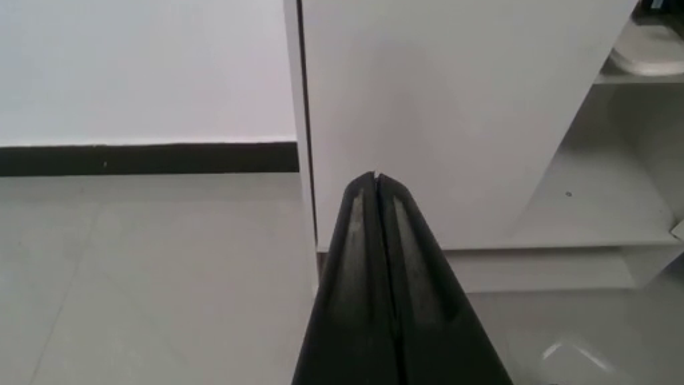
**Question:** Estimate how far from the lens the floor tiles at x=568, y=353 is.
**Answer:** 532 mm.

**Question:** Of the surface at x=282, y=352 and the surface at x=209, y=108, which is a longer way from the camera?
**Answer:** The surface at x=209, y=108.

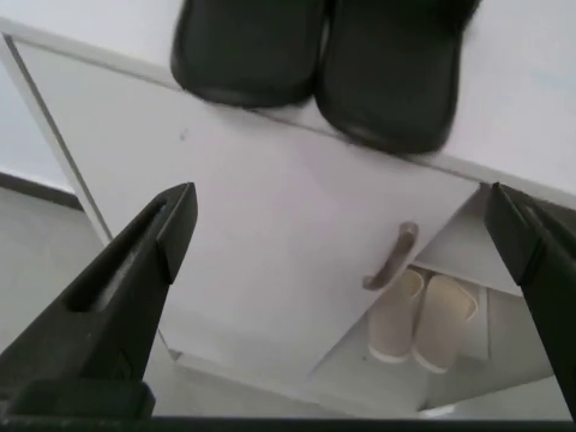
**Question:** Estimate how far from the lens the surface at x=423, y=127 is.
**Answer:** 188 mm.

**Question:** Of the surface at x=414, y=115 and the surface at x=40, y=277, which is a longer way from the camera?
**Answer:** The surface at x=40, y=277.

